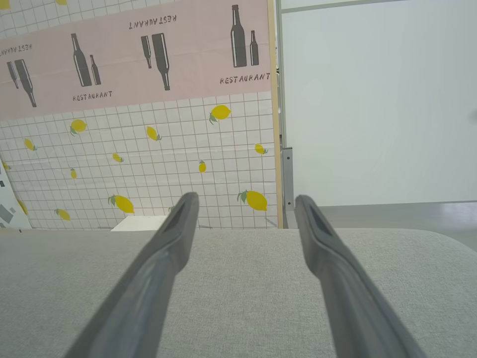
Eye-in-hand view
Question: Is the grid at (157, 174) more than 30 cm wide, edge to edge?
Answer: Yep

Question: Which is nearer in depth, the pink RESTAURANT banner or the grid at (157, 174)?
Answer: The pink RESTAURANT banner sits closer.

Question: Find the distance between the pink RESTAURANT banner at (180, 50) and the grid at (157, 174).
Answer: 48.2 cm or so.

